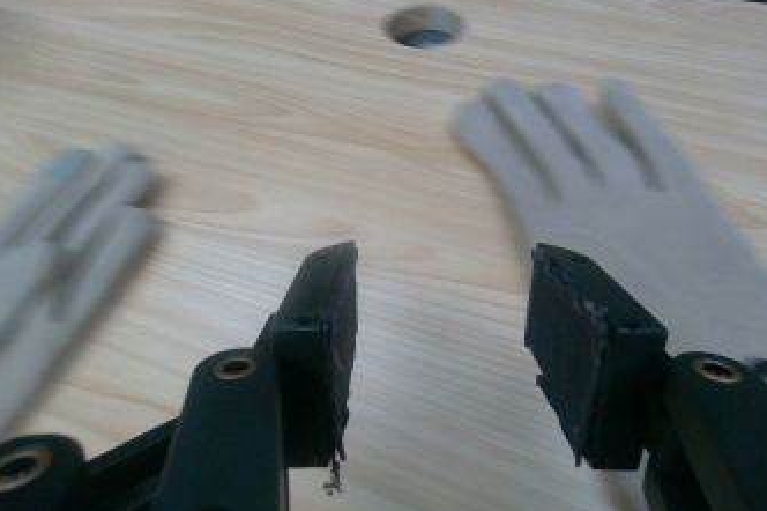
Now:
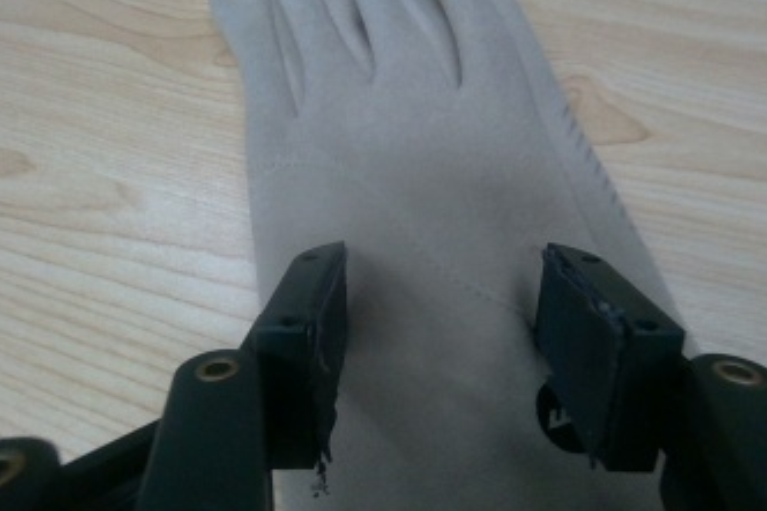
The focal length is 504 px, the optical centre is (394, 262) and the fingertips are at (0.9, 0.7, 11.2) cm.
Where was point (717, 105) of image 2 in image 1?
out of view
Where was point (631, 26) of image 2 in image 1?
[734, 152]
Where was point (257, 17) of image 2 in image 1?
[498, 140]
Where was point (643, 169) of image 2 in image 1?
[761, 245]
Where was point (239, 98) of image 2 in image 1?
[486, 191]
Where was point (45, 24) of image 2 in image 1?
[331, 136]
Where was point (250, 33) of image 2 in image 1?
[496, 150]
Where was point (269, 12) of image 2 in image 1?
[507, 138]
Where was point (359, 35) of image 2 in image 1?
[578, 157]
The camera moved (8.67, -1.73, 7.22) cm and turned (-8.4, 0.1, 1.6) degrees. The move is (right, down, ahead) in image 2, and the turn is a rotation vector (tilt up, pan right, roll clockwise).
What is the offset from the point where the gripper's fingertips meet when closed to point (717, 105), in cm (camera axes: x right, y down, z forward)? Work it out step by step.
Same point in image 1: out of view, so can't triangulate
Depth by eye ≈ 14.1 cm
Right of the camera = (x - centre x) · depth / focal length = (717 - 394) · 14.1 / 504 = 9.0 cm
Down from the camera = (y - centre y) · depth / focal length = (105 - 262) · 14.1 / 504 = -4.4 cm
From the fingertips = (right, down, depth) - fingertips = (9.0, -4.4, 14.1) - (0.9, 0.7, 11.2) = (8.1, -5.1, 2.9) cm
Between the fingers? no
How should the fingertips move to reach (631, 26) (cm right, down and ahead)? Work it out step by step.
Same point in image 1: (734, 152)
Lens distortion: small
Without the rotation = (734, 152) rotated by (8.4, -0.1, -1.6) degrees = (744, 62)
Parallax in x = 744 - 631 = 113 px
Pixels from centre = 744 - 394 = 350 px
Depth = (focal length · move right - pixels from centre · move ahead) / parallax = (504 · 8.67 - 350 · 7.22) / 113 = (4369.68 - 2527) / 113 = 1842.68 / 113 = 16.3 cm
Right of the camera ≈ 7.8 cm
Down from the camera ≈ -7.7 cm
From the fingertips = (right, down, depth) - fingertips = (7.8, -7.7, 16.3) - (0.9, 0.7, 11.2) = (6.9, -8.4, 5.1) cm
Between the fingers? no
